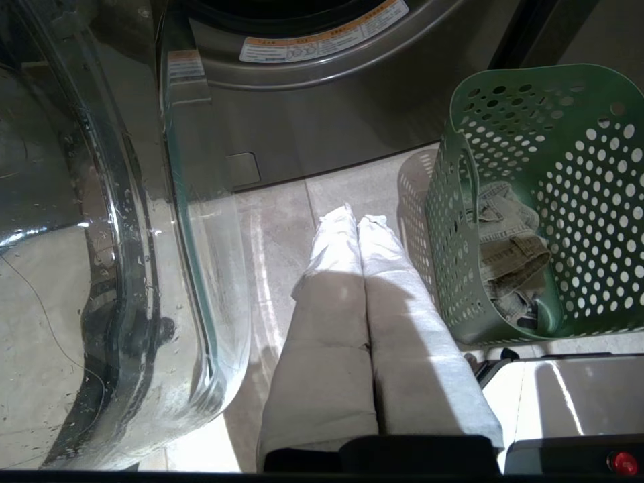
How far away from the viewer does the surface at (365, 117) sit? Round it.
It's roughly 75 centimeters from the lens.
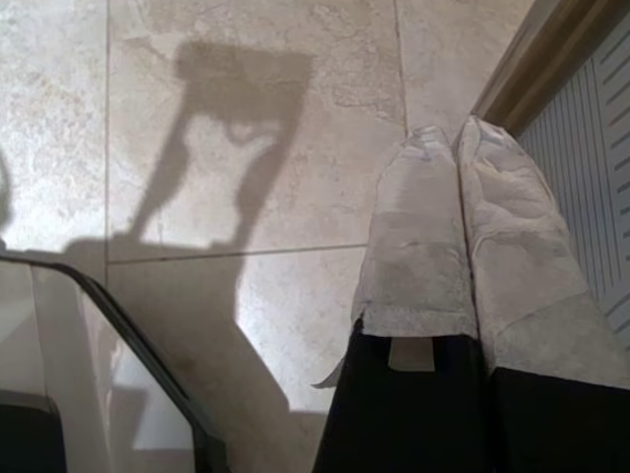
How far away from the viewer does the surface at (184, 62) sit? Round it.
It's roughly 80 centimeters from the lens.
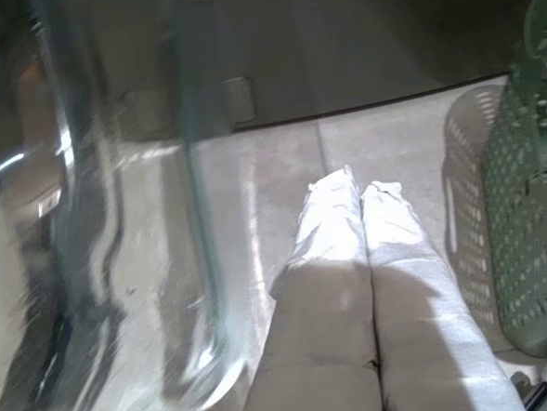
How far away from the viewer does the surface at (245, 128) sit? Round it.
It's roughly 87 centimeters from the lens.
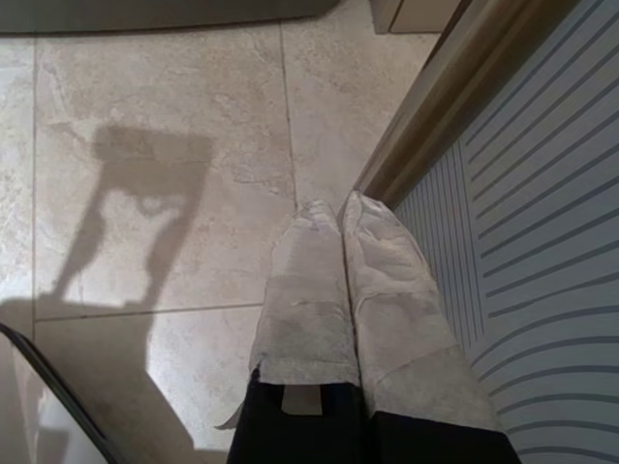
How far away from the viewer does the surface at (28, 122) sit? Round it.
It's roughly 78 centimeters from the lens.
